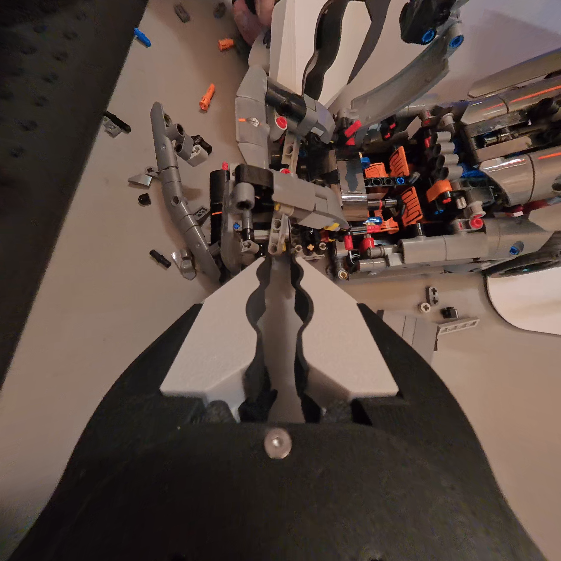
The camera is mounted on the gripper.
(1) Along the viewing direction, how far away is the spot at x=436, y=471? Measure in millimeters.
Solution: I'd say 46 millimeters.
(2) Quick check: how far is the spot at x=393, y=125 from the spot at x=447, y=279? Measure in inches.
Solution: Somewhere around 4.8 inches.
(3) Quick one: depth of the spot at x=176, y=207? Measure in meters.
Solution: Somewhere near 0.152 meters.
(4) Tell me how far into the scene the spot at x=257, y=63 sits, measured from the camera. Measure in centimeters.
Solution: Around 16.1 centimeters.
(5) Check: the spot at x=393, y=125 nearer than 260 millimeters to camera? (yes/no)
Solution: yes
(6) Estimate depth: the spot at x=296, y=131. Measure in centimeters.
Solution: Close to 13.8 centimeters.
